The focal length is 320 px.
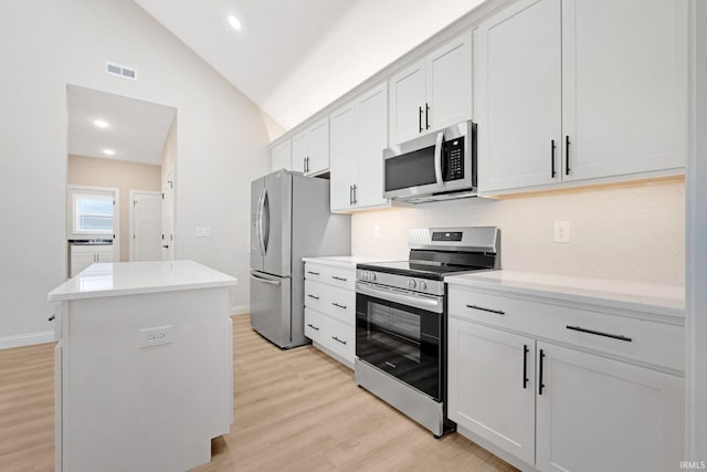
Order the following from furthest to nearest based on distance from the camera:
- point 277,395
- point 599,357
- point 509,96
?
point 277,395 > point 509,96 > point 599,357

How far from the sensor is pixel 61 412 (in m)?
1.27

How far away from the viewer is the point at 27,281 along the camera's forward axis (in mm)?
3316

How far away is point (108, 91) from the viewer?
146 inches

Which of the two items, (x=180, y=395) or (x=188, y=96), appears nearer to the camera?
(x=180, y=395)

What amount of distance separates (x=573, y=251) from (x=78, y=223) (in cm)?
846

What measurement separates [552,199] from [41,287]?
4.78 meters

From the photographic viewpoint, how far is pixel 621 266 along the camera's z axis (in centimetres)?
159

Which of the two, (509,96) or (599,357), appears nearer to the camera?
(599,357)

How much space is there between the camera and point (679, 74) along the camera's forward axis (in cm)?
125

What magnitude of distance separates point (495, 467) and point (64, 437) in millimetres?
1893

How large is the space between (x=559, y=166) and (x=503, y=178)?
0.97ft

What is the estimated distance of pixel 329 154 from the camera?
3.36 metres

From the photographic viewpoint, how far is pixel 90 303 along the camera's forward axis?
131 centimetres

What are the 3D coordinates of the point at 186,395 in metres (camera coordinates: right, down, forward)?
(-0.79, 0.75, 1.51)

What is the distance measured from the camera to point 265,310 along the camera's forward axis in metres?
3.40

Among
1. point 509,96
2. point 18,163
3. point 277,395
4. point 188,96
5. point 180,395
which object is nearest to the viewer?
point 180,395

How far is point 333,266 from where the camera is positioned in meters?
2.76

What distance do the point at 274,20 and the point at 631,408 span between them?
13.4 ft

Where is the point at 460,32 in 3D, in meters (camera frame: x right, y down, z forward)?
(0.69, -1.32, 2.08)

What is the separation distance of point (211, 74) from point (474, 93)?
382 centimetres

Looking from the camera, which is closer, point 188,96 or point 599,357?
point 599,357

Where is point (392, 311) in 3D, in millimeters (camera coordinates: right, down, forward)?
(256, 490, 2080)
